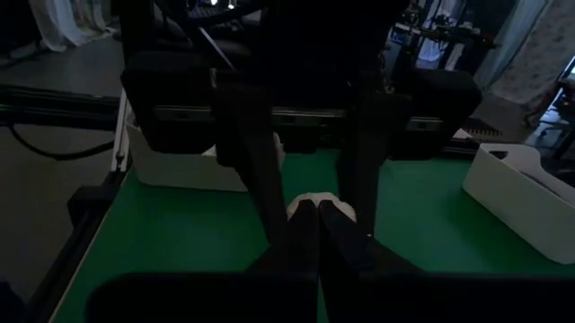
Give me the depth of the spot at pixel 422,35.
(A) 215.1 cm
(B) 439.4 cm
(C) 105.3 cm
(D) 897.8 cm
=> B
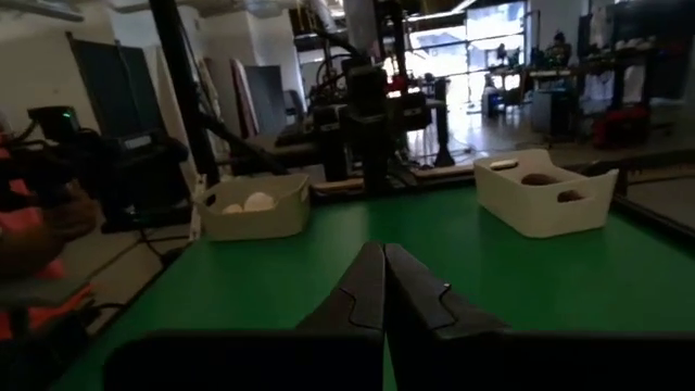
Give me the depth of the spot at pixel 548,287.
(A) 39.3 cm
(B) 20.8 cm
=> A
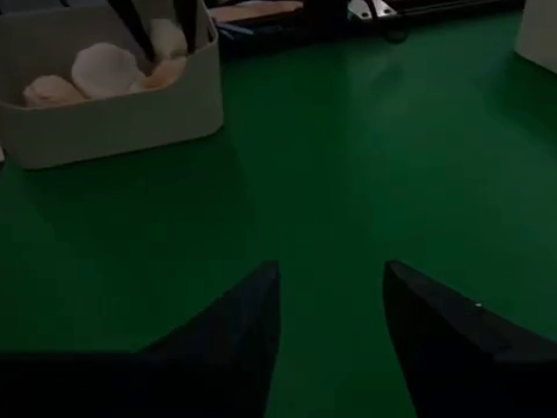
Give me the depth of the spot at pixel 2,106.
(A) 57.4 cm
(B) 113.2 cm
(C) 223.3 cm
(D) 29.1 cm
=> D
